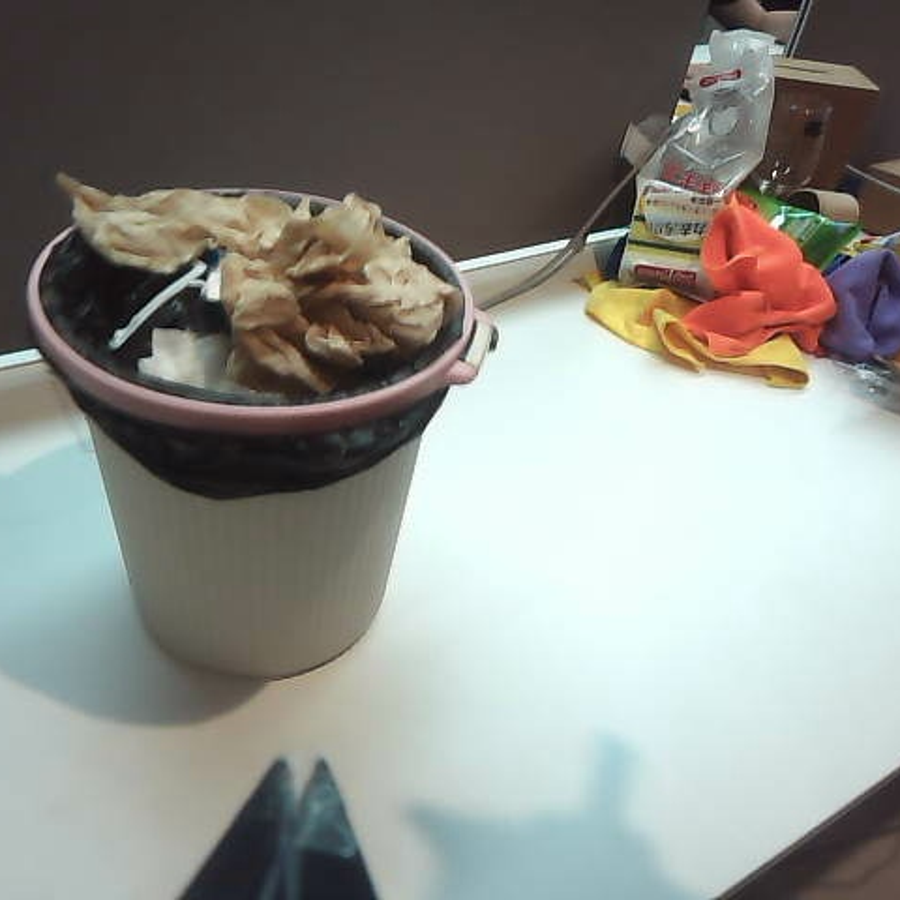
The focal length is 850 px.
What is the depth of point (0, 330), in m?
0.793
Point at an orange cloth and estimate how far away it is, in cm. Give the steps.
Location: (771, 291)
Edges: (705, 268), (823, 322)
Size in the image = √((823 − 705)² + (322 − 268)²) = 130 px
Actual size ≈ 15.1 cm
Depth = focal length × actual size ÷ size in the image = 850 × 15.1 ÷ 130 = 98.7 cm
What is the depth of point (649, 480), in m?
0.791
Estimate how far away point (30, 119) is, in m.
0.690
